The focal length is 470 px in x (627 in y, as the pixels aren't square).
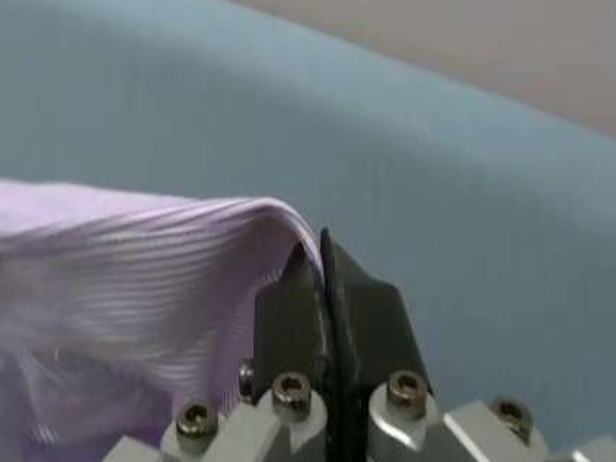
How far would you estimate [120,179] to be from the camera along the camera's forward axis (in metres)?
0.683

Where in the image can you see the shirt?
[29,305]

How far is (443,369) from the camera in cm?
59.5

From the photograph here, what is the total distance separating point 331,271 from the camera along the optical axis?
0.130 metres

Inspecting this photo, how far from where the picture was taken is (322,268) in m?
0.135

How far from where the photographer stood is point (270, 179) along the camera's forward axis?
0.600 m

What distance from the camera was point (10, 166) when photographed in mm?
762

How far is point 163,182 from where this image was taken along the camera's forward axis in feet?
2.166
